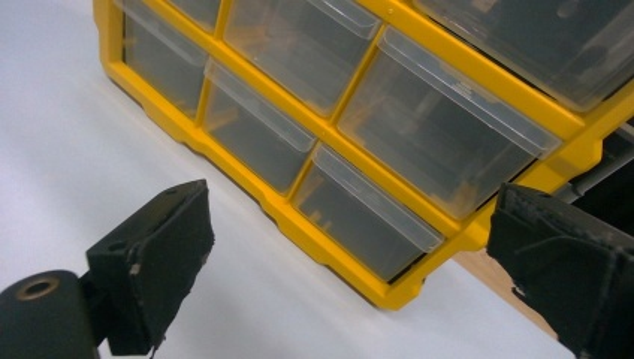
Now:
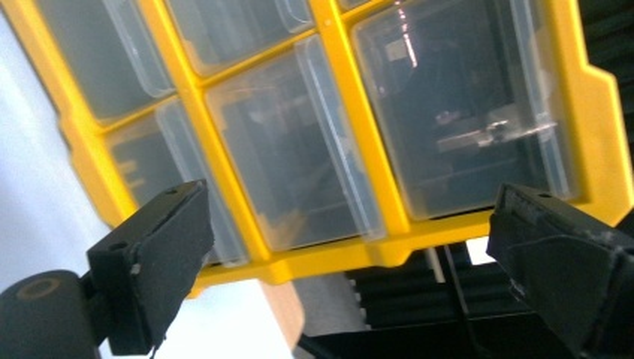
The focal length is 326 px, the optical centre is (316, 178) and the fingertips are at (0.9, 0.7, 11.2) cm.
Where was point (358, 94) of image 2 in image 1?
[451, 43]
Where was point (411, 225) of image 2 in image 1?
[585, 117]
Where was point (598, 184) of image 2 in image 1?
out of view
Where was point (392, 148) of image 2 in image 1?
[514, 65]
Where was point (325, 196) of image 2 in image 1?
[483, 155]
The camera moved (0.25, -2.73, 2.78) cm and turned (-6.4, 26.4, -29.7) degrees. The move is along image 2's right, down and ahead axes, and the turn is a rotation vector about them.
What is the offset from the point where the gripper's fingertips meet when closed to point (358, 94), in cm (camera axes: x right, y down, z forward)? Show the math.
Match in image 1: (451, 43)
Lens distortion: small
Without the rotation = (451, 43) rotated by (6.4, -26.4, 29.7) degrees = (355, 61)
Disparity in y = 61 - 94 = -33 px
Pixels from centre = 61 - 178 = -117 px
Depth = (focal length * move down - pixels from centre * move ahead) / disparity = (326 * (-2.73) - (-117) * 2.78) / (-33) = (-889.98 - (-325.26)) / (-33) = -564.72 / (-33) = 17.1 cm
Right of the camera = (x - centre x) * depth / focal length = (358 - 316) * 17.1 / 326 = 2.2 cm
Down from the camera = (y - centre y) * depth / focal length = (94 - 178) * 17.1 / 326 = -4.4 cm
From the fingertips = (right, down, depth) - fingertips = (2.2, -4.4, 17.1) - (0.9, 0.7, 11.2) = (1.3, -5.1, 5.9) cm
Is that point where the fingertips would close? no
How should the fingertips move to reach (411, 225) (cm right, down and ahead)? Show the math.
Match in image 1: (585, 117)
Lens distortion: small
Without the rotation = (585, 117) rotated by (6.4, -26.4, 29.7) degrees = (402, 176)
Disparity in y = 176 - 225 = -49 px
Pixels from centre = 176 - 178 = -2 px
Depth = (focal length * move down - pixels from centre * move ahead) / disparity = (326 * (-2.73) - (-2) * 2.78) / (-49) = (-889.98 - (-5.56)) / (-49) = -884.42 / (-49) = 18.0 cm
Right of the camera = (x - centre x) * depth / focal length = (411 - 316) * 18.0 / 326 = 5.2 cm
Down from the camera = (y - centre y) * depth / focal length = (225 - 178) * 18.0 / 326 = 2.6 cm
From the fingertips = (right, down, depth) - fingertips = (5.2, 2.6, 18.0) - (0.9, 0.7, 11.2) = (4.3, 1.9, 6.8) cm
Is that point where the fingertips would close? no
